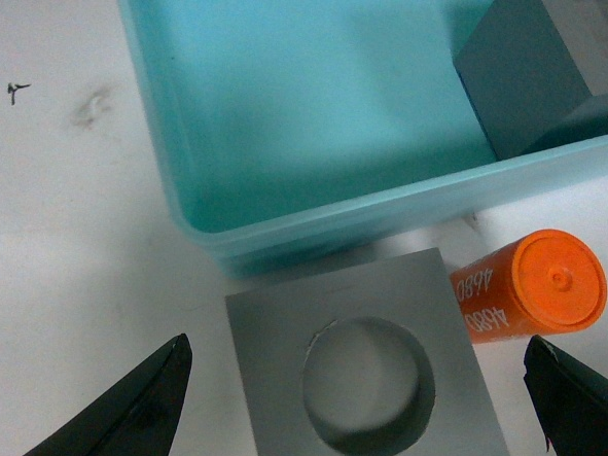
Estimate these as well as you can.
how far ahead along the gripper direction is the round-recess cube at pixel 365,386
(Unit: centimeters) 2.9 cm.
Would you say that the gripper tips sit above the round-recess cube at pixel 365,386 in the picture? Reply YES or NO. YES.
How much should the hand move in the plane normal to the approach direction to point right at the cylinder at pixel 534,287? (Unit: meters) Right 0.083 m / down 0.028 m.
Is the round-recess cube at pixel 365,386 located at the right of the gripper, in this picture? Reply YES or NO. YES.
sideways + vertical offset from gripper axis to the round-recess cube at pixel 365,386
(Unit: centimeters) Right 1.1 cm / down 4.8 cm.
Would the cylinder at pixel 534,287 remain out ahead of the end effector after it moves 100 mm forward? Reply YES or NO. NO.
